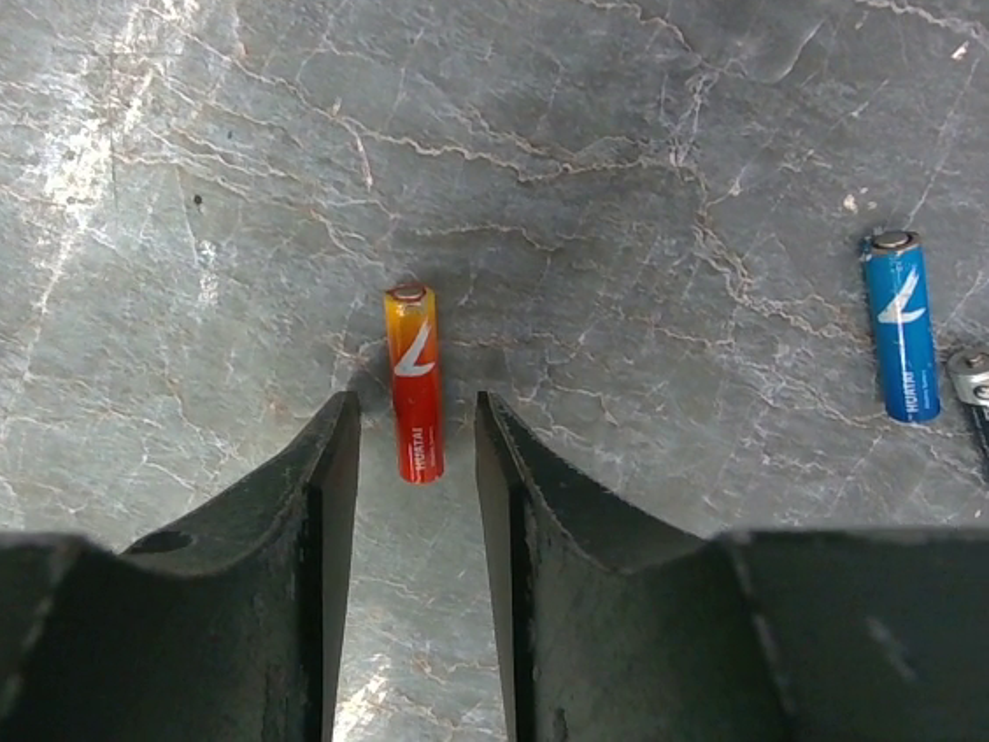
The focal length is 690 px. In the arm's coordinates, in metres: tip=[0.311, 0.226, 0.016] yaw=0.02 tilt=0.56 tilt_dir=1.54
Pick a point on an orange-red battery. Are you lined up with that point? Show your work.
Orange-red battery: pixel (411, 304)
Going straight down, the gripper lands at: (414, 406)
Offset right in the picture ≈ -0.001 m
Offset up in the picture ≈ 0.024 m
Picture right, in the arm's axes = (cos(yaw), sin(yaw)) = (cos(0.02), sin(0.02)) = (1.000, 0.020)
Picture up, in the arm's axes = (-sin(yaw), cos(yaw)) = (-0.020, 1.000)
Move = offset right * picture right + offset up * picture up = -0.001 * (1.000, 0.020) + 0.024 * (-0.020, 1.000) = (-0.001, 0.024) m
Target = tip + move = (0.311, 0.226) + (-0.001, 0.024) = (0.310, 0.250) m
Length of the move = sqrt((-0.001)^2 + 0.024^2) = 0.024 m
Lined up (within 0.02 m)? 0.024 >= 0.02, so no
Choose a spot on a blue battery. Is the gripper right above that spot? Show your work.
Blue battery: pixel (893, 255)
Going straight down, the gripper lands at: (414, 406)
Offset right in the picture ≈ 0.097 m
Offset up in the picture ≈ 0.033 m
Picture right, in the arm's axes = (cos(yaw), sin(yaw)) = (cos(0.02), sin(0.02)) = (1.000, 0.020)
Picture up, in the arm's axes = (-sin(yaw), cos(yaw)) = (-0.020, 1.000)
Move = offset right * picture right + offset up * picture up = 0.097 * (1.000, 0.020) + 0.033 * (-0.020, 1.000) = (0.096, 0.035) m
Target = tip + move = (0.311, 0.226) + (0.096, 0.035) = (0.407, 0.261) m
Length of the move = sqrt(0.096^2 + 0.035^2) = 0.102 m
Lined up (within 0.02 m)? 0.102 >= 0.02, so no
